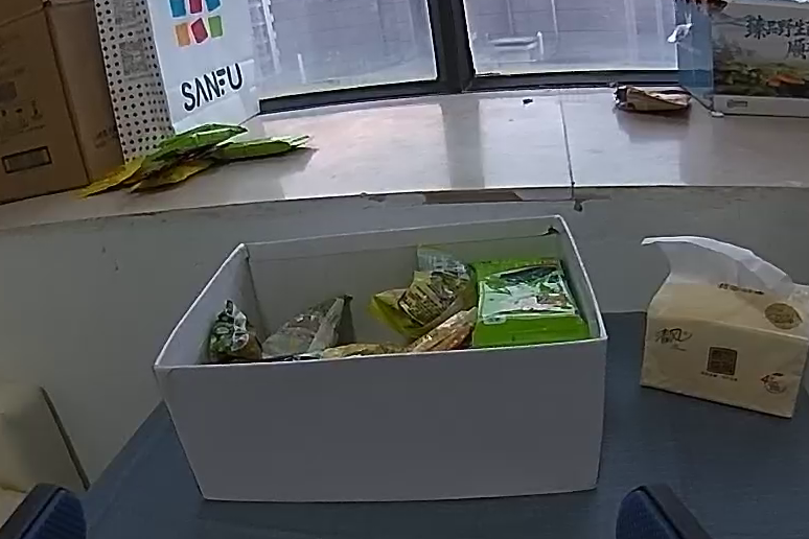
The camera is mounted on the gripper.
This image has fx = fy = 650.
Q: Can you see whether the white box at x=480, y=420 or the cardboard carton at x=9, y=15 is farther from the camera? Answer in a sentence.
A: Of the white box at x=480, y=420 and the cardboard carton at x=9, y=15, the one farther from the camera is the cardboard carton.
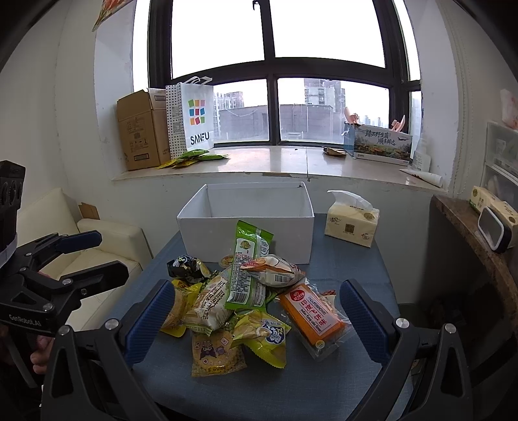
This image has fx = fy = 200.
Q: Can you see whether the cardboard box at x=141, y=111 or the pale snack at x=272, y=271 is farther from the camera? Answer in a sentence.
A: Of the cardboard box at x=141, y=111 and the pale snack at x=272, y=271, the one farther from the camera is the cardboard box.
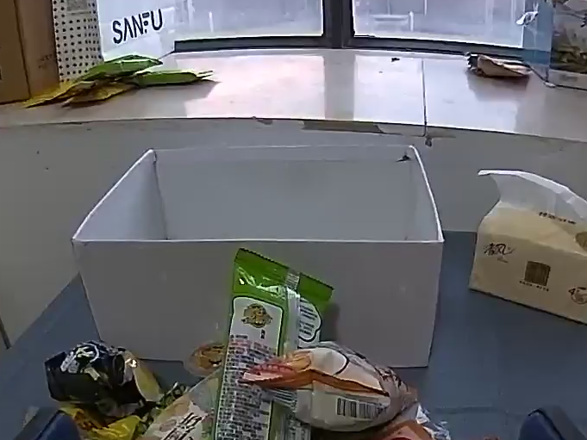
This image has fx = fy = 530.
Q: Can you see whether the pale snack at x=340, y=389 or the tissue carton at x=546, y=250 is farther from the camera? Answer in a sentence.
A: Of the pale snack at x=340, y=389 and the tissue carton at x=546, y=250, the one farther from the camera is the tissue carton.
